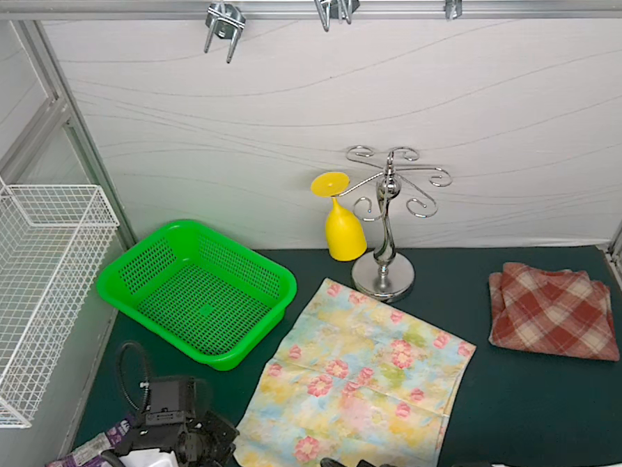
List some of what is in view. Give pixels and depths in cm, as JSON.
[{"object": "red plaid skirt", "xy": [554, 311], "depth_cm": 109.6}, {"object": "yellow plastic goblet", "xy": [345, 235], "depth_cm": 104.1}, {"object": "green plastic basket", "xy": [200, 289], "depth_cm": 115.2}, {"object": "aluminium crossbar rail", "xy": [4, 3], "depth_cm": 78.4}, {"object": "metal hook clamp", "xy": [452, 8], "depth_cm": 80.2}, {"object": "chrome cup holder stand", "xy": [386, 272], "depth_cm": 116.9}]
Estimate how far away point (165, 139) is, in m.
1.027
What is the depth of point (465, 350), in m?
1.042
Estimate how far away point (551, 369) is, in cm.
104.3
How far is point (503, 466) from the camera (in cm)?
58.2
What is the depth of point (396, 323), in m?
1.093
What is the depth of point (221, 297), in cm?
114.1
